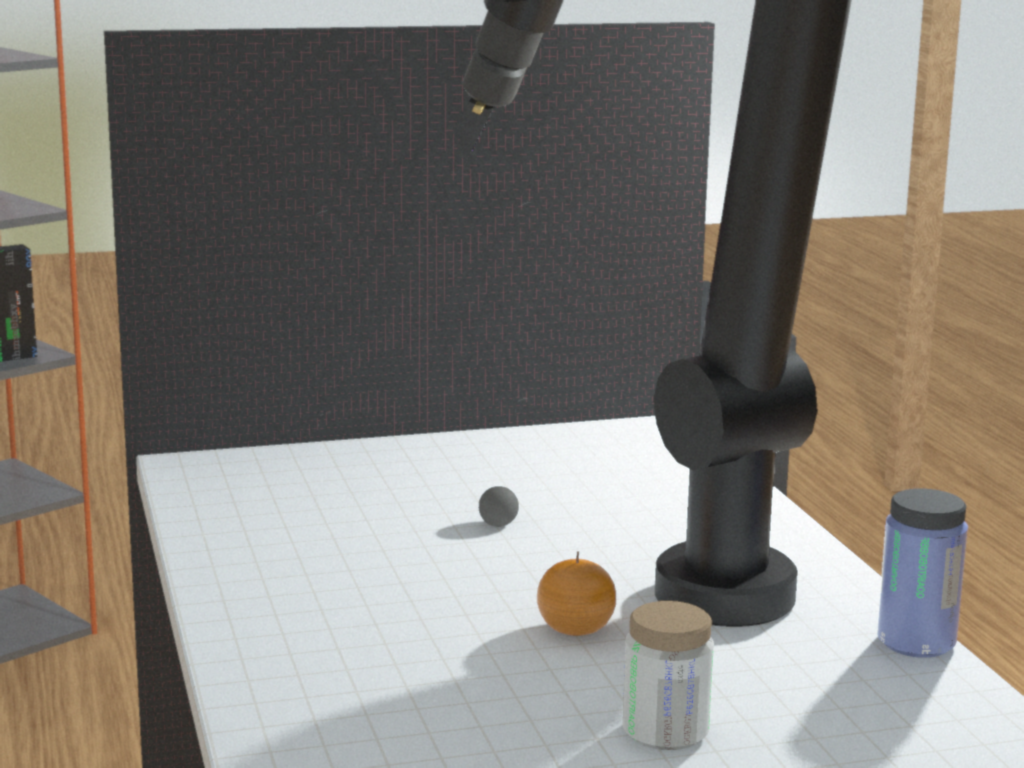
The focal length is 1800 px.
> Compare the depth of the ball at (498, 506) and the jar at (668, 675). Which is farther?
The ball
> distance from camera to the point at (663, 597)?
Roughly 1.56 metres
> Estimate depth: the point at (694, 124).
Roughly 1.99 metres
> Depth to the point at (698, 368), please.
Roughly 1.49 metres
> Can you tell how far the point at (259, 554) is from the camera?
Roughly 1.67 metres
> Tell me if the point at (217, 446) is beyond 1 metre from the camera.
Yes
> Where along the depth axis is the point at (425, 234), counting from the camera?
Roughly 1.94 metres
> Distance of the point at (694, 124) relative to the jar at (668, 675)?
Roughly 0.86 metres
